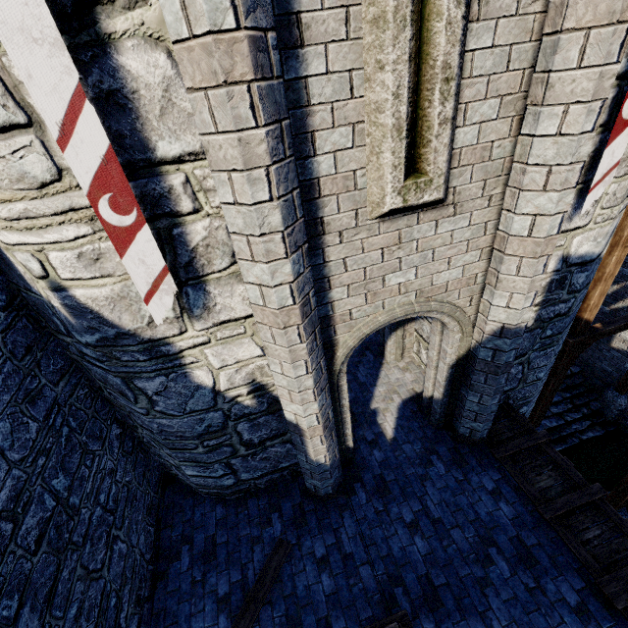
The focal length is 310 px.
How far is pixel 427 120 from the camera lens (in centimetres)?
279

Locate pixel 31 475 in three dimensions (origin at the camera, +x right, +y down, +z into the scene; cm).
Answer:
(-293, 167, 326)

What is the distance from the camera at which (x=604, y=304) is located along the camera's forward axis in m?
10.9

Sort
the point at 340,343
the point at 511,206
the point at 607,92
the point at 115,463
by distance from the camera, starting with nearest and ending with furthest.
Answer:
the point at 607,92 < the point at 511,206 < the point at 340,343 < the point at 115,463

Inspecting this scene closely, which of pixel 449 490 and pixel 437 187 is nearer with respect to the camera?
pixel 437 187

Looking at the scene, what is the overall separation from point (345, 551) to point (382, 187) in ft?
17.0

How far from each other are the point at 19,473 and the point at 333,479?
155 inches

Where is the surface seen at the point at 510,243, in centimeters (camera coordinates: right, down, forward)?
(223, -80, 356)

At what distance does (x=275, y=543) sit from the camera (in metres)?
5.02

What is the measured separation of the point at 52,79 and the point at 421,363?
7.42m

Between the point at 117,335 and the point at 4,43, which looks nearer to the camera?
the point at 4,43

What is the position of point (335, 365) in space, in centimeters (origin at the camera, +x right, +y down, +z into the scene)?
(28, 69, 422)

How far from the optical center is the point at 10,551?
9.27ft

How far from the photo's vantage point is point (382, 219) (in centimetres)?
333

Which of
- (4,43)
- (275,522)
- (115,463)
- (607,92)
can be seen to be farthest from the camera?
(275,522)

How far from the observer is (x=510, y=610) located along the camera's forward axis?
13.4ft

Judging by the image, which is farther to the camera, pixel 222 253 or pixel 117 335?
pixel 117 335

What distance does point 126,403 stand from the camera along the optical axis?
4.39m

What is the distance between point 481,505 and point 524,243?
4.19m

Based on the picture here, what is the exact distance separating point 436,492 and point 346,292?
3.98 m

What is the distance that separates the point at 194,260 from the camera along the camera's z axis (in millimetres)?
3080

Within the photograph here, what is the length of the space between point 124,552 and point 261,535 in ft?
6.43

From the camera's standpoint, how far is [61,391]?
4.02m
